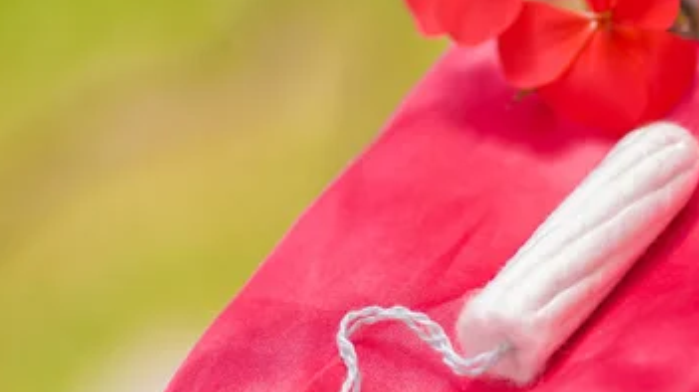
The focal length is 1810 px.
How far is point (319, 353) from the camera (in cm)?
24.9
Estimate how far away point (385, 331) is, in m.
0.248
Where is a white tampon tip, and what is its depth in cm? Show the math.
Location: (582, 251)
Edges: (484, 373), (690, 132)
Apparent size = sqrt((690 - 484)^2 + (373 - 132)^2) = 317 px
Physical size ≈ 4.2 cm
Distance from the camera = focal length * physical size / apparent size = 1810 * 4.2 / 317 = 24.0 cm
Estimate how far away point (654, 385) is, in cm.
22.5
